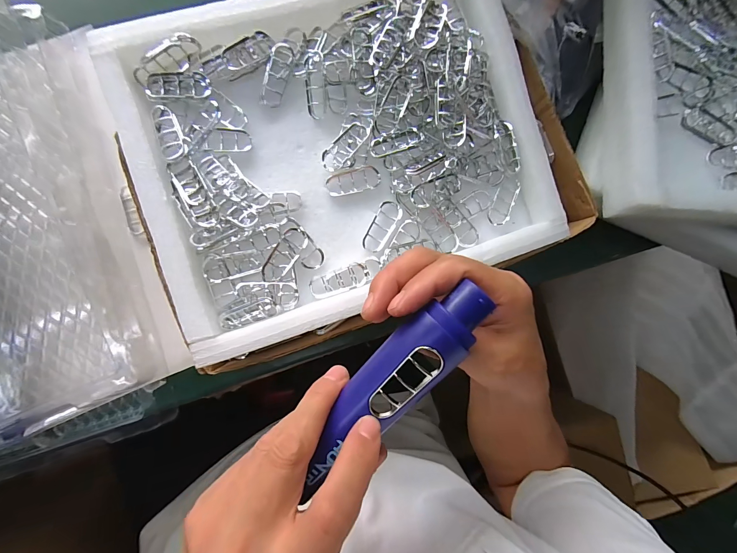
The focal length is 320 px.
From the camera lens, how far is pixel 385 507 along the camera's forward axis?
30.1cm

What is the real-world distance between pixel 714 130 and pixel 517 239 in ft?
0.681

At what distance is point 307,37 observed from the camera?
0.293 metres

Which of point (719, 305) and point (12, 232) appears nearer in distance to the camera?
point (12, 232)

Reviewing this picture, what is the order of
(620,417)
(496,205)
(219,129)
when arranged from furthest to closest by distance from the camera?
(620,417) → (496,205) → (219,129)

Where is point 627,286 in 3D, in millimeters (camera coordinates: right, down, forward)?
(558, 21, 695)

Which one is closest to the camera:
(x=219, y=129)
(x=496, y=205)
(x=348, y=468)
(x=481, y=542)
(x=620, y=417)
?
(x=348, y=468)

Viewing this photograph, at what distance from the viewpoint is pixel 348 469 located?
0.153 m

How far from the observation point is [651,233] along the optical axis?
0.364m

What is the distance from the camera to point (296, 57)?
0.289 m

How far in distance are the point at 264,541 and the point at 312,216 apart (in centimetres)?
23.2

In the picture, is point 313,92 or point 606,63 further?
point 606,63

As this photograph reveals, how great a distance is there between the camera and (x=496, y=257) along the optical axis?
291 millimetres

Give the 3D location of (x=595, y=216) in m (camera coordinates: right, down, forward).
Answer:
(0.227, -0.059, 0.323)

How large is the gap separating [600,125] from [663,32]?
86 mm

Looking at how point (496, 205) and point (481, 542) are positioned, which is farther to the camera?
point (496, 205)

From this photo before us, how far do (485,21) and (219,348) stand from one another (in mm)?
373

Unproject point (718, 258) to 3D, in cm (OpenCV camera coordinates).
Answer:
(39.1, -2.0, 36.1)

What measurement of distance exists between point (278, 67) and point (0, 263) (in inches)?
10.97

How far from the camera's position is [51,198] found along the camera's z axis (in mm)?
266

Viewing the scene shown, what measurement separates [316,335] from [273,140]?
185mm

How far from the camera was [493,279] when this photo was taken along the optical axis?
0.188 m

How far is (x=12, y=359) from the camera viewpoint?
0.852ft
